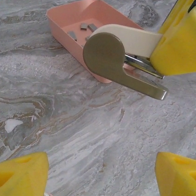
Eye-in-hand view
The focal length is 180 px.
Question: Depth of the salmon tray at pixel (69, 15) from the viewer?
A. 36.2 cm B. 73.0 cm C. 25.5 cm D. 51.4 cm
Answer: A

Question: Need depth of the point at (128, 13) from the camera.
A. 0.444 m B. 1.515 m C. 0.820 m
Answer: A

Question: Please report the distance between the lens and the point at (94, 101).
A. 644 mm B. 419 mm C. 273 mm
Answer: C

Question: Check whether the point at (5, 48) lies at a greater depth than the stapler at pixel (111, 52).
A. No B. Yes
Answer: B

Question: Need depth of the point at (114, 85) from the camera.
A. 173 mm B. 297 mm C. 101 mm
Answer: B

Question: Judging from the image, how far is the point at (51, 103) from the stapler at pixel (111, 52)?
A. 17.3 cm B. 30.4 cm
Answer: A

